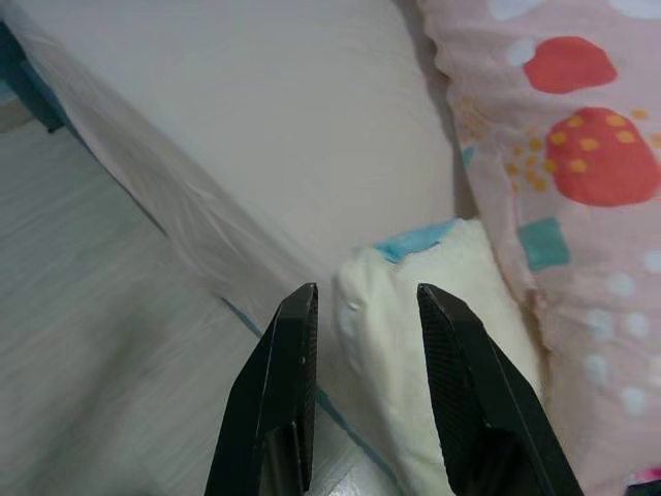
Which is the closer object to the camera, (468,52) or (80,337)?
(468,52)

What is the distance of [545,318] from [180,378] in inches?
27.85

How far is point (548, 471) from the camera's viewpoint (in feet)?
0.208

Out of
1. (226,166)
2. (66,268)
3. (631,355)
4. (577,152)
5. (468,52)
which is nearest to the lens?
(631,355)

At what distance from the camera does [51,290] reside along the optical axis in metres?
0.865

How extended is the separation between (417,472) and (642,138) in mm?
241

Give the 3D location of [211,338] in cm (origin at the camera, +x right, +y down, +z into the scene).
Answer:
(-23.2, 18.8, 81.2)

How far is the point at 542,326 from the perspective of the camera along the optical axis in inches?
9.87

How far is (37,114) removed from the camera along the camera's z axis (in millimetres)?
978

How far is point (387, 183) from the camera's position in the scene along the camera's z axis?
0.410m

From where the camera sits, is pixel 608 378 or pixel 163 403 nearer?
pixel 608 378

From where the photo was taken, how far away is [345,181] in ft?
1.366

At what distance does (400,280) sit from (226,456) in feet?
0.742

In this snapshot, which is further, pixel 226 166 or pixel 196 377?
pixel 196 377

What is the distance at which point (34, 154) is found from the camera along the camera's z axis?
1003 millimetres

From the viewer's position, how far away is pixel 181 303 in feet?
2.767

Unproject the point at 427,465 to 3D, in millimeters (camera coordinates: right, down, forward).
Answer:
(59, 137, 254)

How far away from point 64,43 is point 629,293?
71.3cm

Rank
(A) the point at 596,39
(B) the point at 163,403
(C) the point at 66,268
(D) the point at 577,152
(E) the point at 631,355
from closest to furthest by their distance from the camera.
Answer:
(E) the point at 631,355, (D) the point at 577,152, (A) the point at 596,39, (B) the point at 163,403, (C) the point at 66,268

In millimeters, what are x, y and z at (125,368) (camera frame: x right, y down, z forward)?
(-394, 244, 802)

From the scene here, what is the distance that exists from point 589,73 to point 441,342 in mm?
276

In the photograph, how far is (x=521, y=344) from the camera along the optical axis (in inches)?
10.52

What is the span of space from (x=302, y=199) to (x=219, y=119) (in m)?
0.155
